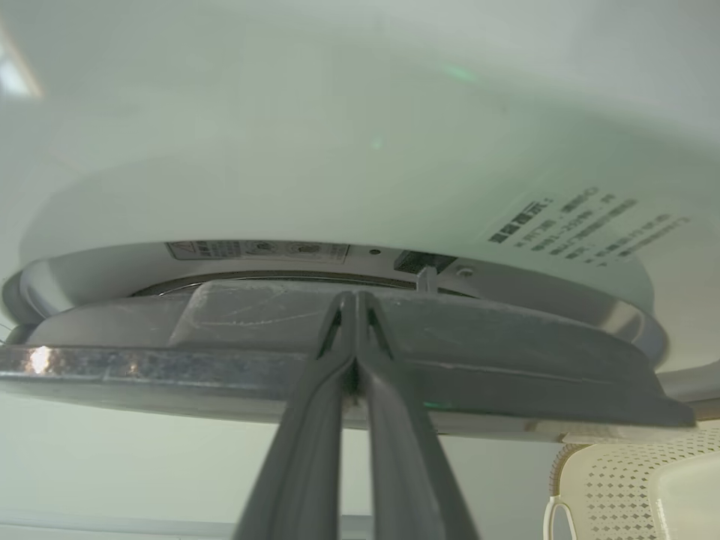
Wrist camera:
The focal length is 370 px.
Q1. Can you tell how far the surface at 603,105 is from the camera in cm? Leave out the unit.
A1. 8.3

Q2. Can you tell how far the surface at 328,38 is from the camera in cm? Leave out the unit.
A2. 7.4

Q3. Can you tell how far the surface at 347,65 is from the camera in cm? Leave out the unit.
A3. 7.6

